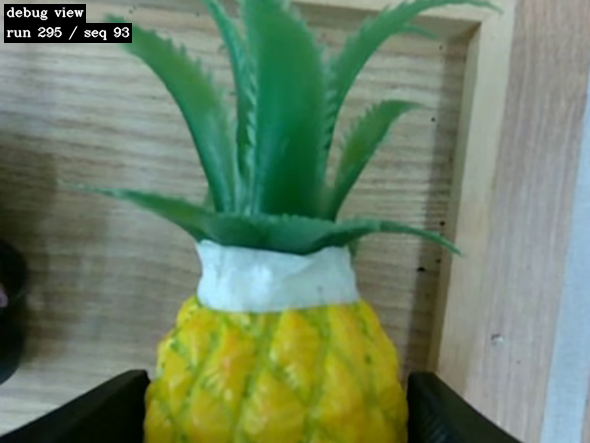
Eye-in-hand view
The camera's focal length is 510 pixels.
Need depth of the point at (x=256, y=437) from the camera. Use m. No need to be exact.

0.08 metres.

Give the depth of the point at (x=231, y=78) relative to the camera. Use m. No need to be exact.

0.14 metres.

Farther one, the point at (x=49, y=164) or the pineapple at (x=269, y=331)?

The point at (x=49, y=164).

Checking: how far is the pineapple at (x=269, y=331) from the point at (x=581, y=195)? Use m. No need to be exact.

0.10 metres.

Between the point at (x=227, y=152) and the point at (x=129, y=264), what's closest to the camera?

The point at (x=227, y=152).

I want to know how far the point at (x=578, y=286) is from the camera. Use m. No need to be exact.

0.14 metres.

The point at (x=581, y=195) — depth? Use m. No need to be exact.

0.14 metres.

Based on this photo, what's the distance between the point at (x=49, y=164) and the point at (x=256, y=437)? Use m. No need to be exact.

0.11 metres.

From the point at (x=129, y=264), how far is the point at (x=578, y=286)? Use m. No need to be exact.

0.13 metres.

